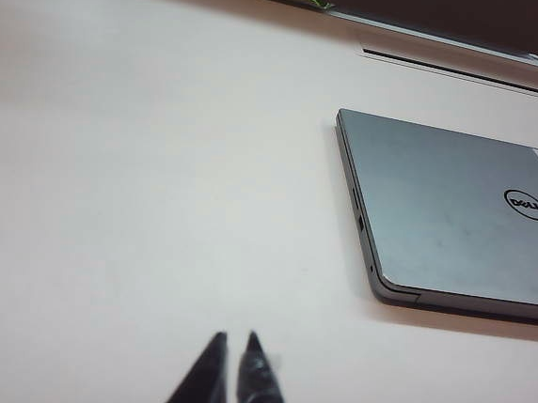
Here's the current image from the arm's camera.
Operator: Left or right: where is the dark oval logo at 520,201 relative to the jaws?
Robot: right
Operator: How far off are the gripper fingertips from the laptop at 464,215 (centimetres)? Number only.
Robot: 30.1
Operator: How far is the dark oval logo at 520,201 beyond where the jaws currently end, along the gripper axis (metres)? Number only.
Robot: 0.267
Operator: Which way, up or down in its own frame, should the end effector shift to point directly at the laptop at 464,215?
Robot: down
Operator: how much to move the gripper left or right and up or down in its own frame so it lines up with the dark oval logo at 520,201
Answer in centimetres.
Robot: right by 22.5 / down by 12.7
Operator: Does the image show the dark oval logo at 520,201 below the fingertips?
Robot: no
